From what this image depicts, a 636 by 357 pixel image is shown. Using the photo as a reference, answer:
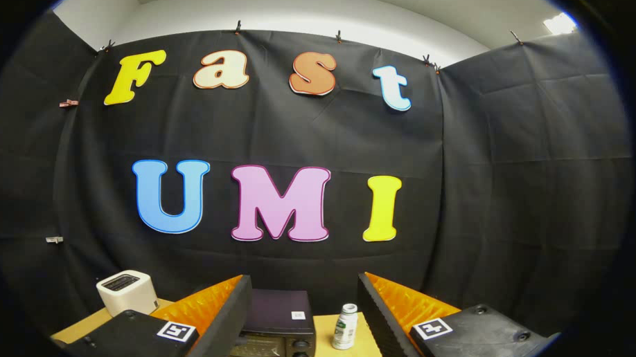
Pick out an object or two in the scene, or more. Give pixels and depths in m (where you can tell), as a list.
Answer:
- black toaster oven [276,335]: 0.346 m
- green label [346,326]: 0.452 m
- white pop-up toaster [128,292]

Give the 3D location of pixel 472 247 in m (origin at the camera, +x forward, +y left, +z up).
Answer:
(0.798, -0.697, -0.348)

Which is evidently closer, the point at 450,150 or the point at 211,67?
the point at 211,67

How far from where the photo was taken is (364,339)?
512mm

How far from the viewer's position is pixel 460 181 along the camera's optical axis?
92.3 centimetres

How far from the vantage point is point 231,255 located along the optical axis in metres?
0.747

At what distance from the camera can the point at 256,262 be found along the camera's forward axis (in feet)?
2.507

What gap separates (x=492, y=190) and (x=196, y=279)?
1.300 meters

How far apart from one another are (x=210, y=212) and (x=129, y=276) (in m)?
0.439

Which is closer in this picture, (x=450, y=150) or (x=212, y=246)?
(x=212, y=246)

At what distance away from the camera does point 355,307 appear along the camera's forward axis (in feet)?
1.570

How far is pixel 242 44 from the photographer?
83.3 cm

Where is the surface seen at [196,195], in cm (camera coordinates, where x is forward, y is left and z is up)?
(74.3, 44.2, -7.0)

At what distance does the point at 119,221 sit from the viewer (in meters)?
0.650

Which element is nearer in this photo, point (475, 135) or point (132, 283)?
point (132, 283)

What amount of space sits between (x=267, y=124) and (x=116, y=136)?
69.6cm

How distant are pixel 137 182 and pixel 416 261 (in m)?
1.256

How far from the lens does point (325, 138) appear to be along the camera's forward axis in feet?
2.864
